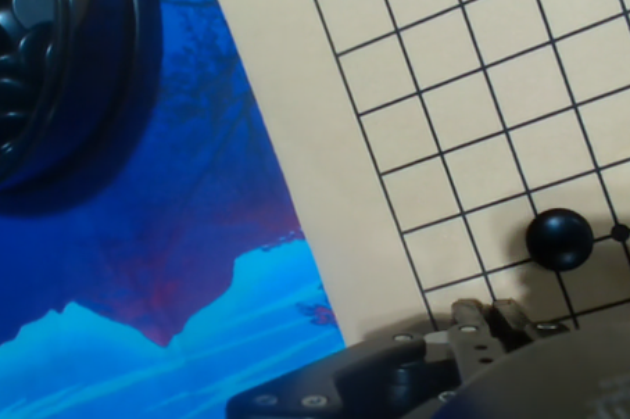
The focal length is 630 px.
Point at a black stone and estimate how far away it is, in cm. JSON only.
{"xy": [559, 239], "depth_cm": 21.3}
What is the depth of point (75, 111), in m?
0.209
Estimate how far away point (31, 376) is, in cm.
26.6
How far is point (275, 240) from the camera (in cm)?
23.7
